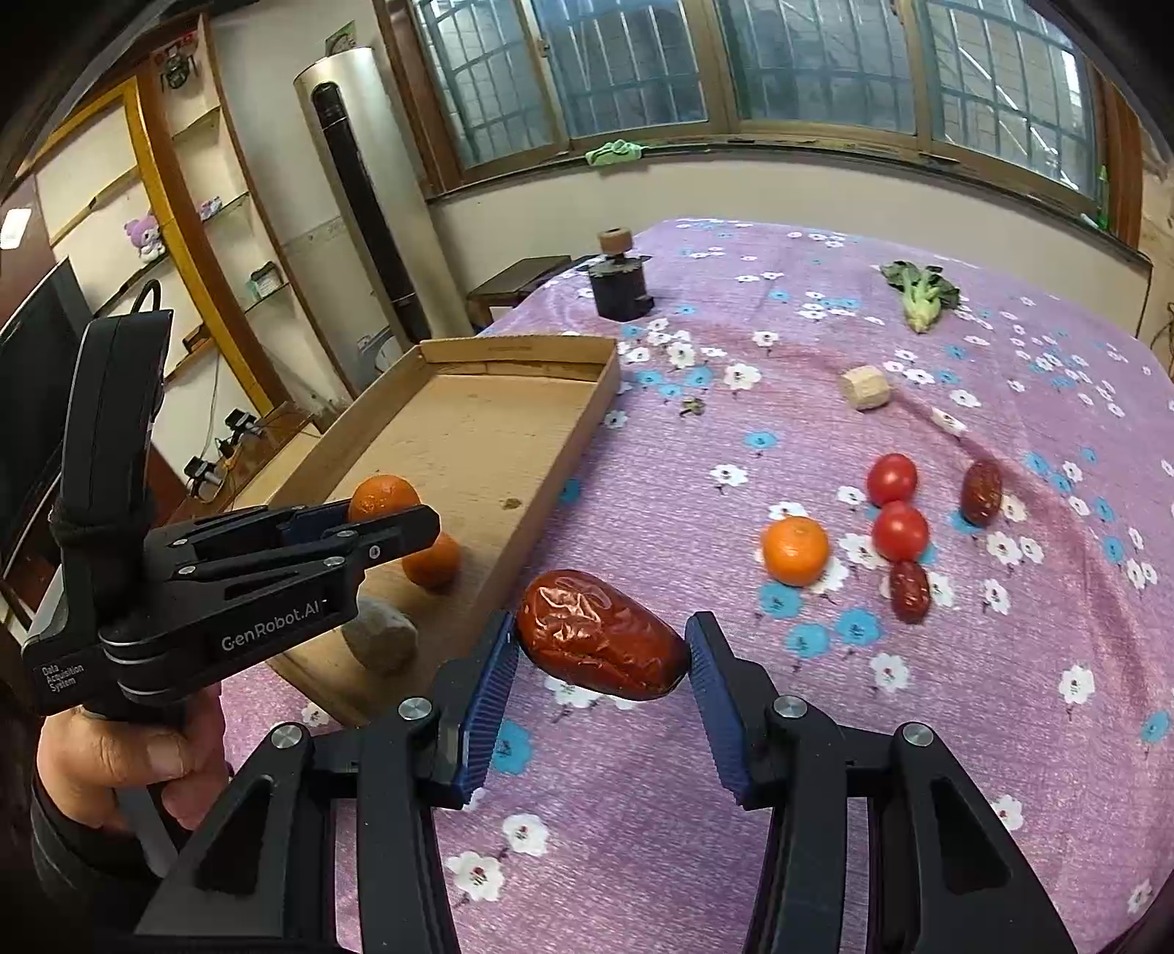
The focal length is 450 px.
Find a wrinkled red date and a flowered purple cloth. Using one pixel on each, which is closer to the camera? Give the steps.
Wrinkled red date: pixel (602, 635), depth ≈ 10.8 cm
Flowered purple cloth: pixel (954, 698), depth ≈ 14.2 cm
Depths: 10.8 < 14.2
Closer: wrinkled red date
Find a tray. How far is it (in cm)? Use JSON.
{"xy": [470, 426], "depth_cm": 33.9}
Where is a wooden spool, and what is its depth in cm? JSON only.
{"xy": [615, 242], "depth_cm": 38.6}
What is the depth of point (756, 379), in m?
0.30
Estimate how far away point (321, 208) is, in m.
1.41
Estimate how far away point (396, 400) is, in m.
0.38
